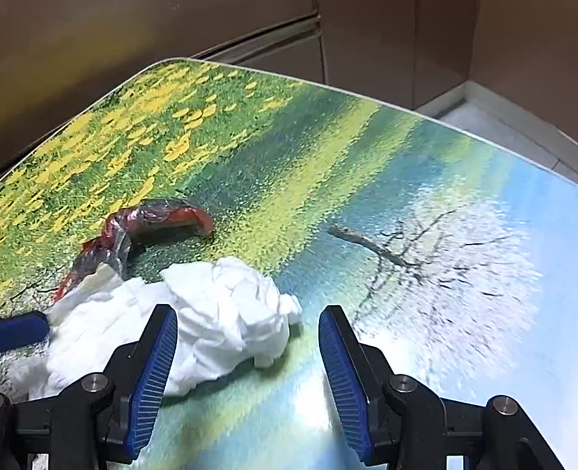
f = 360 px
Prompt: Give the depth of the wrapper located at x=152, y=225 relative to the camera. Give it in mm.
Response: The camera is 199 millimetres from the wrapper located at x=152, y=225.

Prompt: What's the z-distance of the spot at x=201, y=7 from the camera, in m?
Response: 0.413 metres from the camera.

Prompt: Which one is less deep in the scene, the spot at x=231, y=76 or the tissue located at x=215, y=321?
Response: the tissue located at x=215, y=321

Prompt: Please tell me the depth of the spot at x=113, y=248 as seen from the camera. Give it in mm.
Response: About 185 millimetres.

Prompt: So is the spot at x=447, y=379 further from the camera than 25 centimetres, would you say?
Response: no

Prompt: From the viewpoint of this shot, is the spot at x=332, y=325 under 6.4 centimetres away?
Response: no

